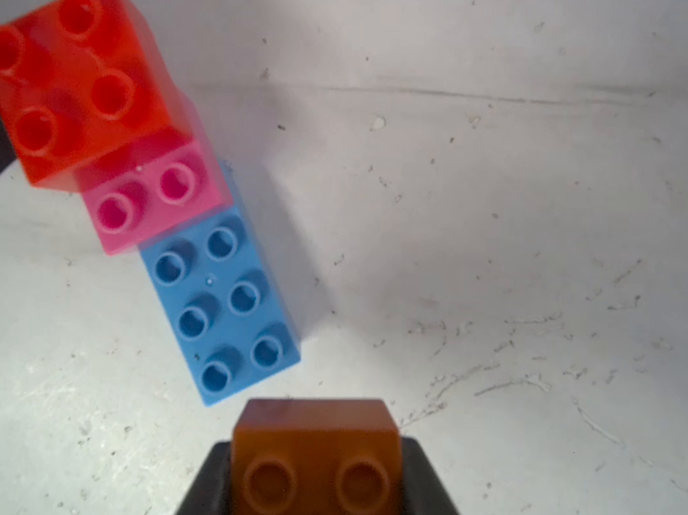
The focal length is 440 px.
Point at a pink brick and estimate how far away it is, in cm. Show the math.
Location: (165, 190)
Edges: (85, 204), (211, 150)
Apparent span = √((211 - 85)² + (204 - 150)²) = 137 px
Physical span ≈ 3.2 cm
Depth = focal length × physical span / apparent span = 440 × 3.2 / 137 = 10.3 cm
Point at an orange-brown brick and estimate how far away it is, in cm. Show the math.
Location: (316, 451)
Edges: (231, 463), (400, 463)
Apparent span = 400 - 231 = 169 px
Physical span ≈ 3.0 cm
Depth = focal length × physical span / apparent span = 440 × 3.0 / 169 = 7.8 cm
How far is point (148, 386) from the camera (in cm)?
14.7
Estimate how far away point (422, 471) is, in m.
0.082
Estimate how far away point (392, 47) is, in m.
0.149
